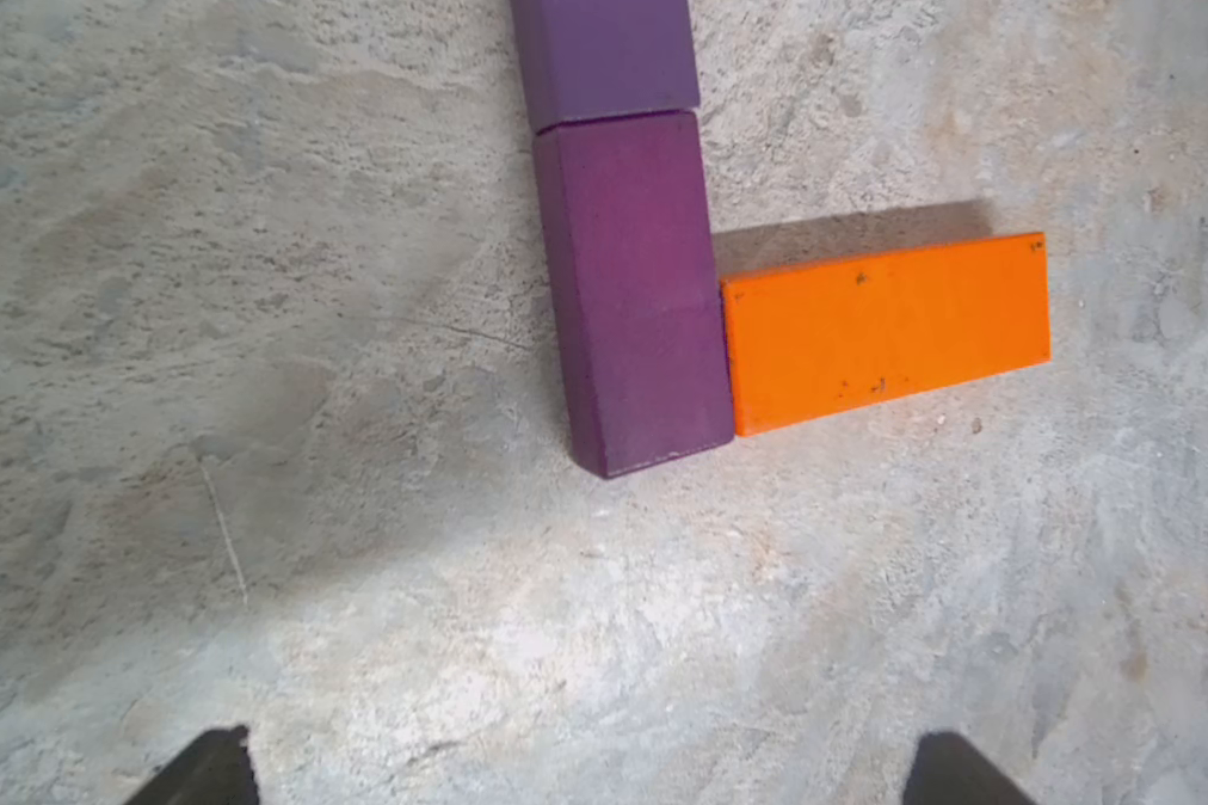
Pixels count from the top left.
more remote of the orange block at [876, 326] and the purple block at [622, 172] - The orange block.
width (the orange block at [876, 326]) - 28mm.
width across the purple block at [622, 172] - 30mm.
